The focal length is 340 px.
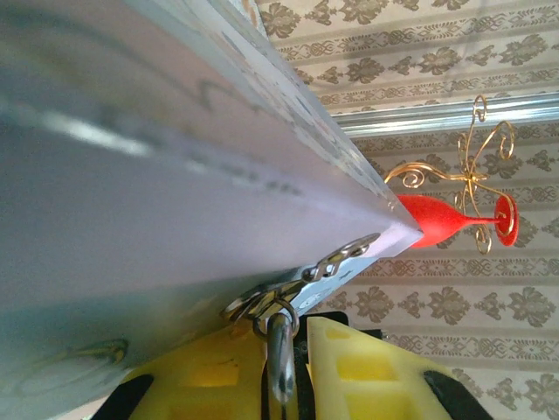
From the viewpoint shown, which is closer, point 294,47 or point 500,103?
point 294,47

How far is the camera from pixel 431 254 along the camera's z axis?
26.01 inches

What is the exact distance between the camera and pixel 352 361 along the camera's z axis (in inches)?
2.83

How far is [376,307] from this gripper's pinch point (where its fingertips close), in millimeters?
603

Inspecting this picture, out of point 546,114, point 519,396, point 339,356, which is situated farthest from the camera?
point 546,114

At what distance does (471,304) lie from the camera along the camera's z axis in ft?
2.017

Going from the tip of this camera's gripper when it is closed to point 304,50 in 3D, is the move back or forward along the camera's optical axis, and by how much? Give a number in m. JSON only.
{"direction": "forward", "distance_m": 0.516}

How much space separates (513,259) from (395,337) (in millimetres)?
262

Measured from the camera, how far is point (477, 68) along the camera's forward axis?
0.634 meters

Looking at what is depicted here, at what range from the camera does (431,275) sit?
2.123ft

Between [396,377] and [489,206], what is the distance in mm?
716

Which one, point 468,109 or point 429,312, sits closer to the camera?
point 429,312

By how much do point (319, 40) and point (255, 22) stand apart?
0.450ft

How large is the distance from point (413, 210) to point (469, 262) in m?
0.250

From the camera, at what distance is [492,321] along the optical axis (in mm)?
598

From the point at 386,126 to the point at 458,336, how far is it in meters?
0.451

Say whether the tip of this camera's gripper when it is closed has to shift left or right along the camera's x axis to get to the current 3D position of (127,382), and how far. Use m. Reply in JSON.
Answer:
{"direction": "left", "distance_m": 0.030}

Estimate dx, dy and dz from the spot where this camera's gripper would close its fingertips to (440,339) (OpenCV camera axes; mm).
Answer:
(282, 198, 512)

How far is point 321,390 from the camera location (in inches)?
2.38

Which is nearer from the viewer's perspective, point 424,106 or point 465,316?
point 465,316

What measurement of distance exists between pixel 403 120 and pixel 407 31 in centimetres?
22.3

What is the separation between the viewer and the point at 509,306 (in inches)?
23.59

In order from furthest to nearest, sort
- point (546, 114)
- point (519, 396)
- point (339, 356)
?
point (546, 114)
point (519, 396)
point (339, 356)

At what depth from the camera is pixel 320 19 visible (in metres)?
0.548

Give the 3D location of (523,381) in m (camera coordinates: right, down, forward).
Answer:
(0.399, 0.282, 0.558)

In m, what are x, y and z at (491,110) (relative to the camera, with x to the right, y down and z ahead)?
(0.436, -0.208, 0.704)

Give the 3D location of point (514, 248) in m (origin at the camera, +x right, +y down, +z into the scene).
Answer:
(0.433, 0.070, 0.630)
